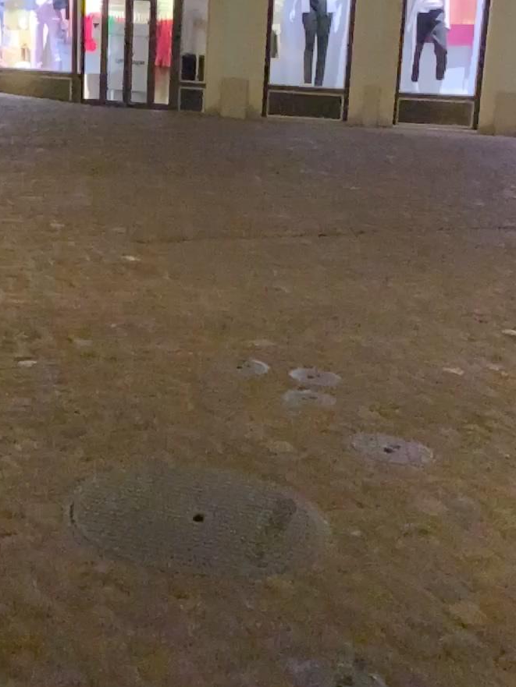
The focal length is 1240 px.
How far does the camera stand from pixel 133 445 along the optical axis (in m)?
3.80

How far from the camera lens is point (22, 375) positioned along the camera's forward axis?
4.31m

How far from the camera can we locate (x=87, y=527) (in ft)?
10.5

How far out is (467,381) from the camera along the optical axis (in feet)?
15.7

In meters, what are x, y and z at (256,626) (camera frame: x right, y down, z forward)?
(0.00, 0.65, 2.82)

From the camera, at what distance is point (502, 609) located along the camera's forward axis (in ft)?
10.0

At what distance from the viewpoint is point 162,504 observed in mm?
3407

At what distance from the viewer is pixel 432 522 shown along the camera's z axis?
3517mm

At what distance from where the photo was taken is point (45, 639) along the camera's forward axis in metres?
2.63

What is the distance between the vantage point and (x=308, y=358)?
4.88 metres
